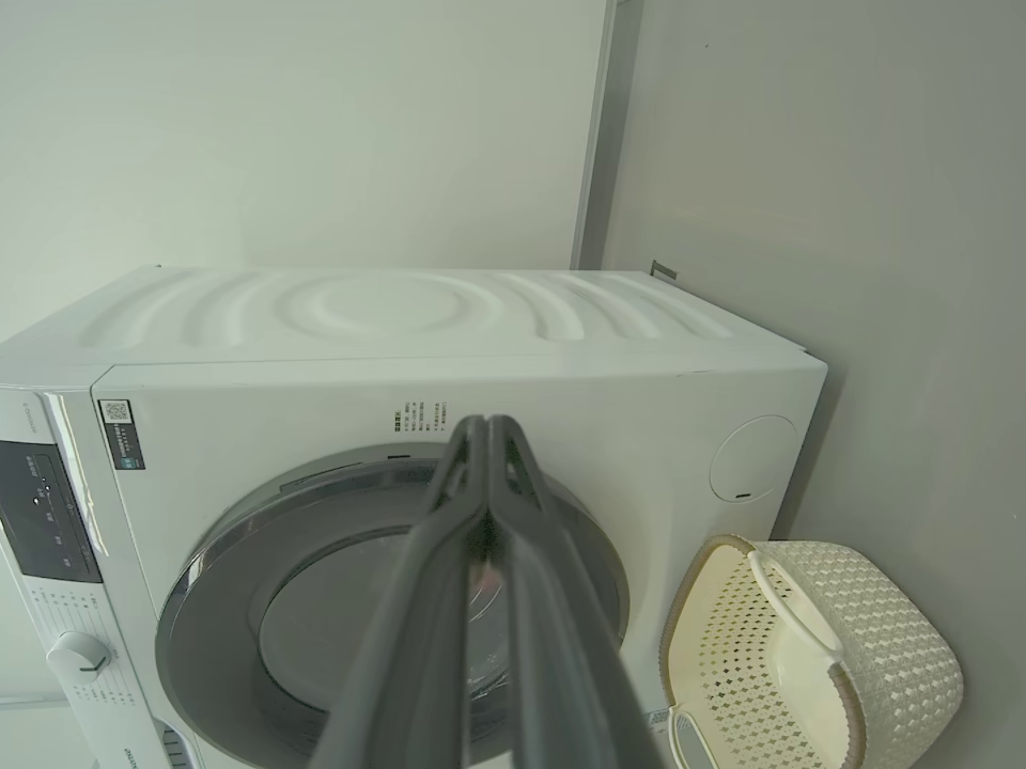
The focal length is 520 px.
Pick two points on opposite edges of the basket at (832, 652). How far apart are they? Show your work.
Physical span ≈ 27.5 cm
Endpoints: (661, 652), (951, 652)
Span in pixels = 951 - 661 = 290 px
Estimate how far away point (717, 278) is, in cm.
75.3
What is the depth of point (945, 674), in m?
0.406
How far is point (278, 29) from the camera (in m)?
0.812
